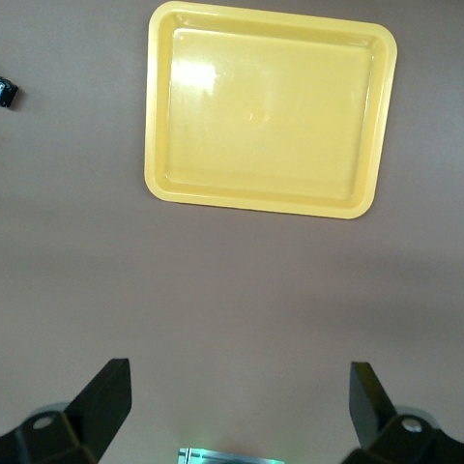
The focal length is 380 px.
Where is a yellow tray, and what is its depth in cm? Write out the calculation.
Position in the image: (269, 101)
Edges: (147, 98), (385, 123)
Size in pixels = √((385 - 147)² + (123 - 98)²) = 239 px
Actual size ≈ 33.4 cm
Distance from the camera = focal length × actual size / size in pixels = 380 × 33.4 / 239 = 53.1 cm
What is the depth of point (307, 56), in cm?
52.6
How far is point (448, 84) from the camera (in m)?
0.535
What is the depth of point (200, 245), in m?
0.586
